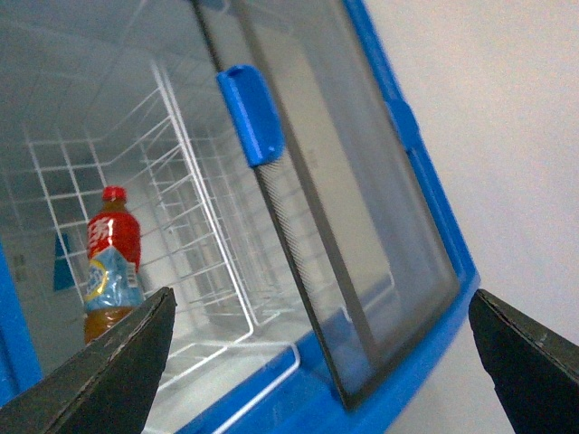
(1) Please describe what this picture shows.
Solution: The picture shows a tilted view into a blue-framed chest with a sliding glass top, containing white wire dividers and a red item with a pale blue label, with dark gripper fingers at the lower edges.
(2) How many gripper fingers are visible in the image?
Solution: Two gripper fingers are visible.
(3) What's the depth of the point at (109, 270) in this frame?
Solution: About 40.5cm.
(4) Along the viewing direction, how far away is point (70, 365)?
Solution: About 6.9cm.
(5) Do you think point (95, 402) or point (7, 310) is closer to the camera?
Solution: Point (95, 402).
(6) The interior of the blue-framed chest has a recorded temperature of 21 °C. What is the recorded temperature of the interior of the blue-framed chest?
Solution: The recorded temperature of the interior is 21 °C.
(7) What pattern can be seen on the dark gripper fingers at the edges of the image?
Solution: The gripper fingers have a pattern of parallel ridges.
